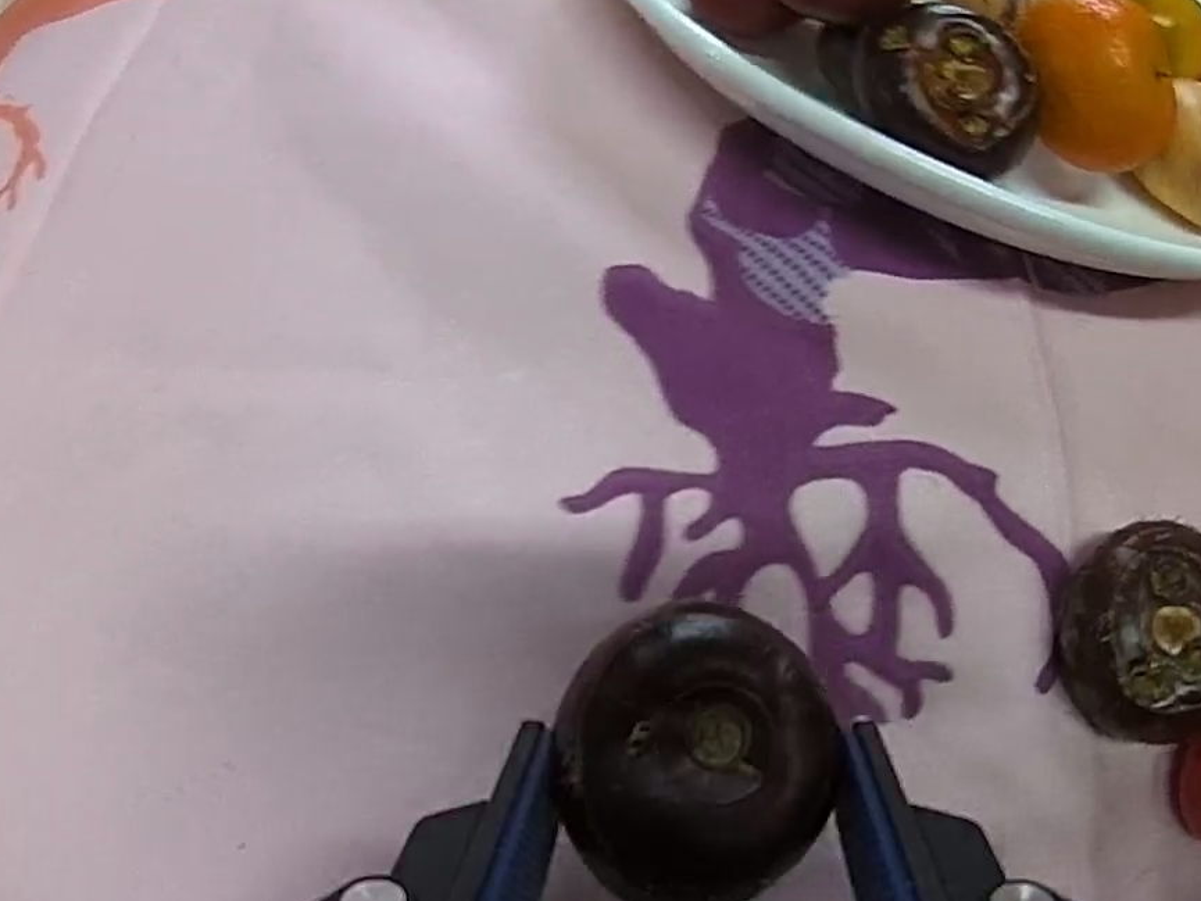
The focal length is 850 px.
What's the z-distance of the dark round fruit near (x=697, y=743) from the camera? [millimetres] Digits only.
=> 110
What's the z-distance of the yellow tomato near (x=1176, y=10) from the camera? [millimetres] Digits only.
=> 182
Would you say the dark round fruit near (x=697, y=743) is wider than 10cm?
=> no
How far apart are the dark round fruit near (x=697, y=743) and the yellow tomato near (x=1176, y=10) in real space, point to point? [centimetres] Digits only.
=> 23.3
